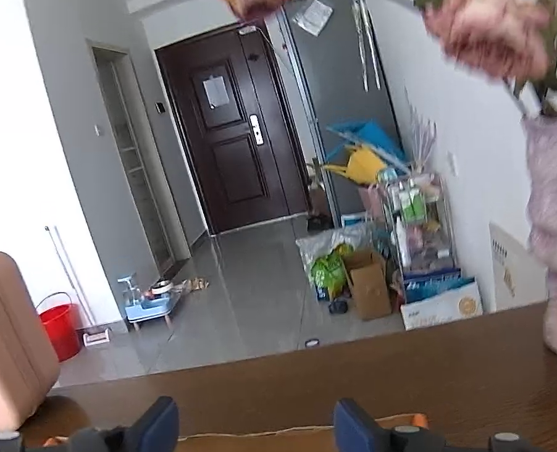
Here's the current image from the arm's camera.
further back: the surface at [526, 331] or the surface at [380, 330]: the surface at [380, 330]
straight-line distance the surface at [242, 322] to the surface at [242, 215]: 7.9 ft
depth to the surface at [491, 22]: 0.7 ft
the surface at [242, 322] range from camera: 8.8 ft
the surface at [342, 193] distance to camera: 9.9 ft
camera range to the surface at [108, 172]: 10.5 ft
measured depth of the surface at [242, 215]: 16.4 ft
